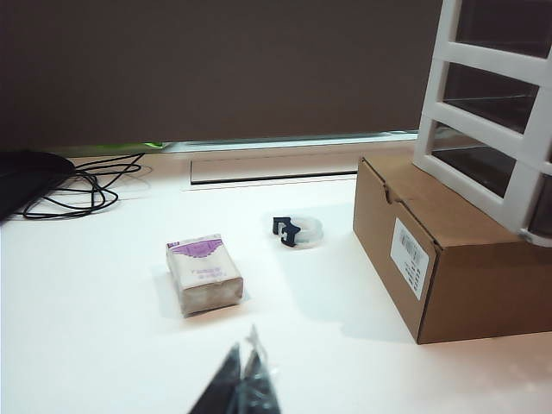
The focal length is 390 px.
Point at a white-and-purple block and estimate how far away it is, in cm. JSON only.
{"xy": [204, 272], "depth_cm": 32.6}
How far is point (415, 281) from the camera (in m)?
0.30
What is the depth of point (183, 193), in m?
0.52
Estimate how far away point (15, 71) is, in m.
0.57
